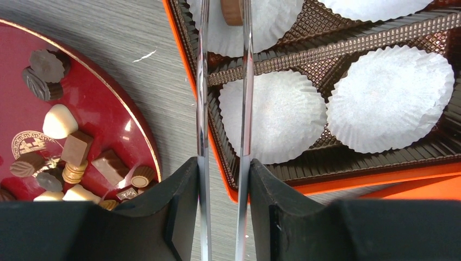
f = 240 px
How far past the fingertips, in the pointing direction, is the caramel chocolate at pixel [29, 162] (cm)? approx. 6.0 cm
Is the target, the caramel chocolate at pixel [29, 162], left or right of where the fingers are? left
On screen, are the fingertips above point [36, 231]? yes
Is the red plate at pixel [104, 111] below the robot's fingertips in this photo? no
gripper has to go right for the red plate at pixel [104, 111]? no
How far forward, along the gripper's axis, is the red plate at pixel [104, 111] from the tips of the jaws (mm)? approx. 88 mm
